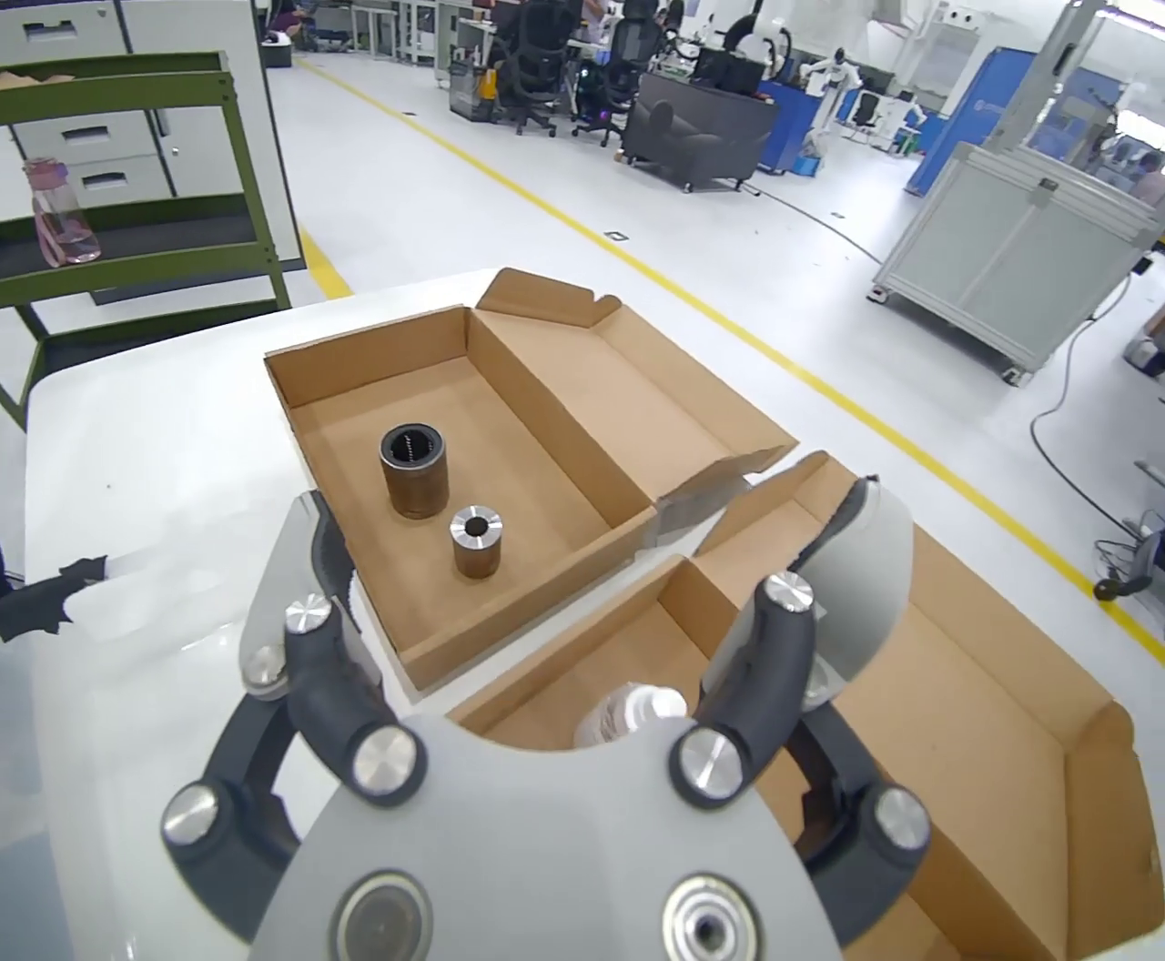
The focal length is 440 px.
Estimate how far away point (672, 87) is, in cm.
255.1
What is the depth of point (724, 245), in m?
2.286
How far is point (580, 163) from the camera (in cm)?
287.6
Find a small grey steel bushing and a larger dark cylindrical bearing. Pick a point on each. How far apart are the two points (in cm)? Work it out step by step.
Small grey steel bushing: pixel (477, 542), depth ≈ 31.9 cm
Larger dark cylindrical bearing: pixel (414, 472), depth ≈ 33.1 cm
Gap in the image plane ≈ 7.2 cm
Depth gap = 33.1 − 31.9 = 1.2 cm
Straight-line distance = √(gap in the image plane² + depth gap²) = √(7.2² + 1.2²) = 7.3 cm
